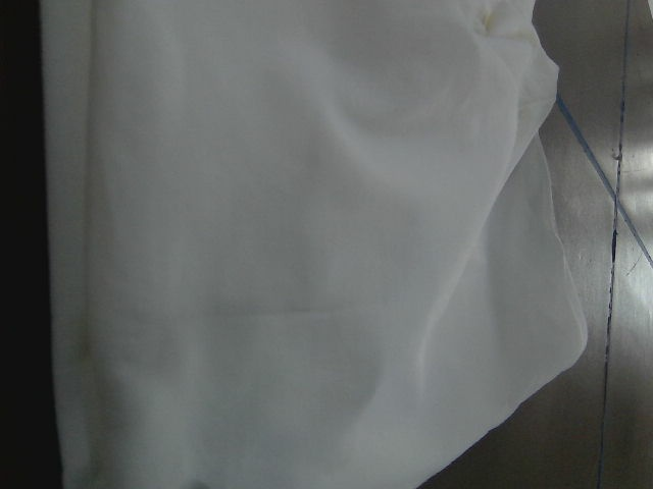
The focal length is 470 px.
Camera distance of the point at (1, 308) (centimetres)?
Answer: 10.6 centimeters
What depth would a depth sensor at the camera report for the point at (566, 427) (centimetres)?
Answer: 41.0 centimeters
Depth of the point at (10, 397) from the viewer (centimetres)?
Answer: 10.7 centimeters
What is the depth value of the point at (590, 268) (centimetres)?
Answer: 47.4 centimeters
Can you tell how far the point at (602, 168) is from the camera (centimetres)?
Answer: 51.5 centimeters
